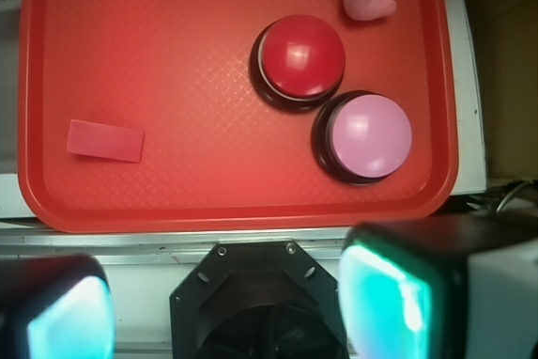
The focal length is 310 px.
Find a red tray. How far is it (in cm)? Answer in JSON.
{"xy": [225, 210], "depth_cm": 28.7}
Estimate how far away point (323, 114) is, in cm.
28.1
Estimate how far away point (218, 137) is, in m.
0.292
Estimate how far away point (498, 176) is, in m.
0.296
